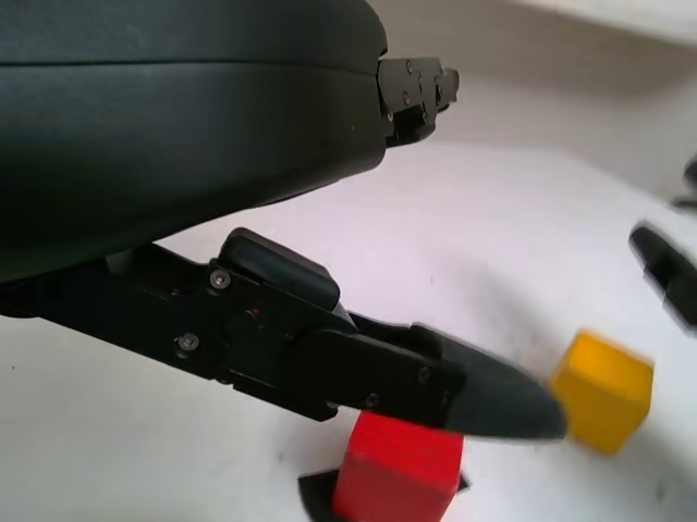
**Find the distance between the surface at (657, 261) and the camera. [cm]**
Maybe 19.5 centimeters.

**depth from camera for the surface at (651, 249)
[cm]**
Roughly 19.8 centimeters.

